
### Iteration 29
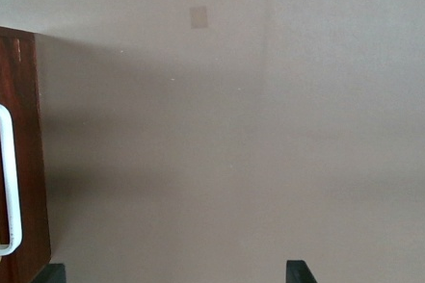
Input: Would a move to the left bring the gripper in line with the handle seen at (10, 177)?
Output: Yes

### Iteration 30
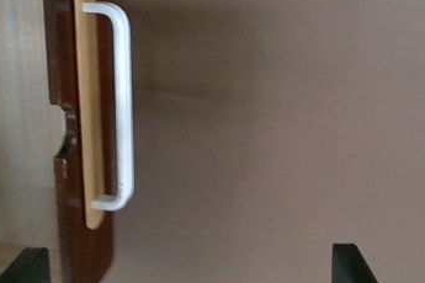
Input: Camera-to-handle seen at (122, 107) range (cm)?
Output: 36.7
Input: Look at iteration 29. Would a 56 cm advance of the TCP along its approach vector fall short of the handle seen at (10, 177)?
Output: No
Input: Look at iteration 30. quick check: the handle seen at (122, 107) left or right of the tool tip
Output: left
